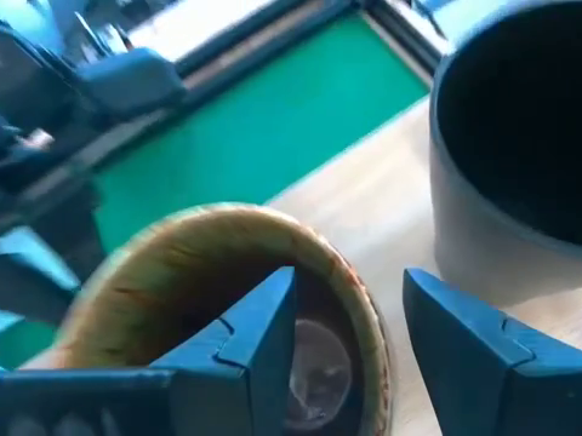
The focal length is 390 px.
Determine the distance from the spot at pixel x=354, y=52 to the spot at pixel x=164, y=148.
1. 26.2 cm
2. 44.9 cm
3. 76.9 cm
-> 1. 26.2 cm
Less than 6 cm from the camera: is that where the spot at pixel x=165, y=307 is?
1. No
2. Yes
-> 1. No
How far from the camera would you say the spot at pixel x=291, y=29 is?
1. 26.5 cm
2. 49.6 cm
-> 2. 49.6 cm
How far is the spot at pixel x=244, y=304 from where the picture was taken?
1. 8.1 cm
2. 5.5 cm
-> 1. 8.1 cm
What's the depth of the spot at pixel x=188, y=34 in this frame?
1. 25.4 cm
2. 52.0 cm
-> 2. 52.0 cm
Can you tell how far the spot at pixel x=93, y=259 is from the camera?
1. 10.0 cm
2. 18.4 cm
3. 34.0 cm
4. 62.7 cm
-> 2. 18.4 cm
